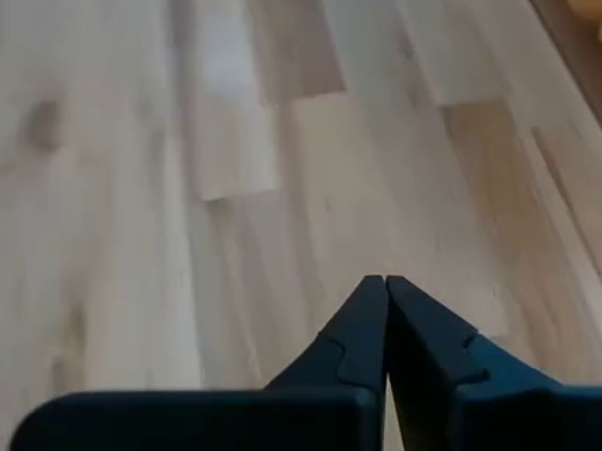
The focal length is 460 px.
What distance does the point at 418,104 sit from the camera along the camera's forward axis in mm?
236

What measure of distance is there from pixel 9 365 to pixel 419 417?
0.181 metres

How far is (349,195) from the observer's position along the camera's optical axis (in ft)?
0.710

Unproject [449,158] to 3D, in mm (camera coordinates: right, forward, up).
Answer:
(75, 222, 34)

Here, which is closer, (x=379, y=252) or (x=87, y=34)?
(x=379, y=252)

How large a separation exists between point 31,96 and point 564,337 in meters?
0.282

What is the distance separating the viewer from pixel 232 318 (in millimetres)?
196

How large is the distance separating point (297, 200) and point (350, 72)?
0.082 m

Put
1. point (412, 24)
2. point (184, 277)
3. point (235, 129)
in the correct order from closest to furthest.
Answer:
point (184, 277) → point (235, 129) → point (412, 24)

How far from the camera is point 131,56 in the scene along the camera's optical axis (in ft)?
0.836

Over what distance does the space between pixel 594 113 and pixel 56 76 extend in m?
0.287

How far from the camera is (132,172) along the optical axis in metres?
0.226

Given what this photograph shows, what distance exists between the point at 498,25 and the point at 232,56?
15.5cm

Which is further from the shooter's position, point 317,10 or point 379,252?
point 317,10

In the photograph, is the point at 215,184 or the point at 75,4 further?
the point at 75,4

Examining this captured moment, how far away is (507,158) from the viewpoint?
0.726 feet

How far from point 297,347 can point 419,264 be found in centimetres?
6.5

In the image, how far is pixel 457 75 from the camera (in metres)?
0.243

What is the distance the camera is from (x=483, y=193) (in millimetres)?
214

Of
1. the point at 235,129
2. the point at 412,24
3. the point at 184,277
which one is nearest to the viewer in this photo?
the point at 184,277

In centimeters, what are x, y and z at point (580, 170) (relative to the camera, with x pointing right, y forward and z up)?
(14.1, 21.6, 2.8)

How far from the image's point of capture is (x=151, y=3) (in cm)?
27.1

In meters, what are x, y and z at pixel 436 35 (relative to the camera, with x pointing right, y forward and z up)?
(0.079, 0.255, 0.110)
